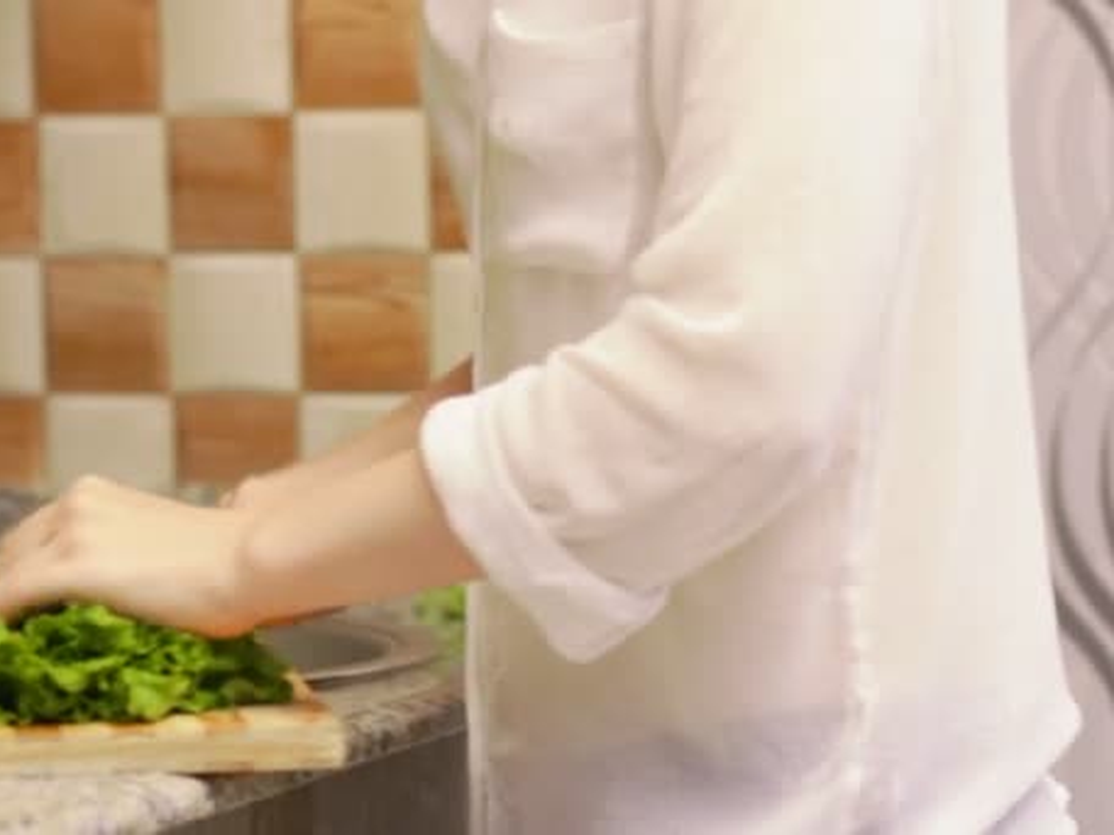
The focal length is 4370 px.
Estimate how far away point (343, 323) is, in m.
3.170
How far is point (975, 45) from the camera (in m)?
2.182
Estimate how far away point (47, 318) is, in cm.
323.9
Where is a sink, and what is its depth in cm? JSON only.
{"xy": [296, 645], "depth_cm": 291.1}
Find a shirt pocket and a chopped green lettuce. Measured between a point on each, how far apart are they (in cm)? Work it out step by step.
Shirt pocket: at (560, 147), depth ≈ 221.8 cm
Chopped green lettuce: at (62, 667), depth ≈ 226.6 cm
Gap in the image plane ≈ 37.0 cm
Depth gap = 226.6 - 221.8 = 4.8 cm
Distance = sqrt(gap in the image plane^2 + depth gap^2) = sqrt(37.0^2 + 4.8^2) = 37.3 cm
